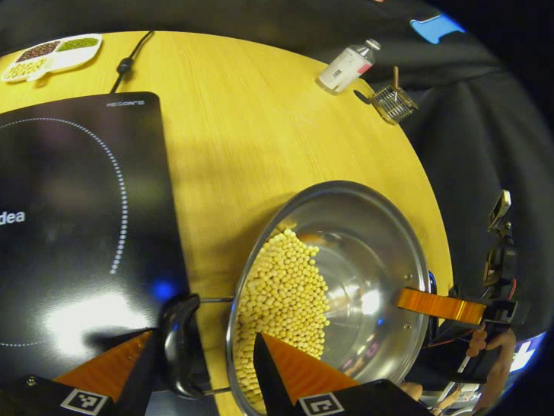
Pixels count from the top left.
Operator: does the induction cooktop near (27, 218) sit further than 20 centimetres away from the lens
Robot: No
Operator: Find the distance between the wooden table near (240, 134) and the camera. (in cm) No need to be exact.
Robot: 29
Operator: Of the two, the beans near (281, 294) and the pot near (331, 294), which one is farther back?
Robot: pot
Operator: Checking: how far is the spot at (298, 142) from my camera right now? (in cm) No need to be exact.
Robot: 33
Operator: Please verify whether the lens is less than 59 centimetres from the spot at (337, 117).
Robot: Yes
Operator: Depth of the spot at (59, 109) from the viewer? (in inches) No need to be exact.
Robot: 5
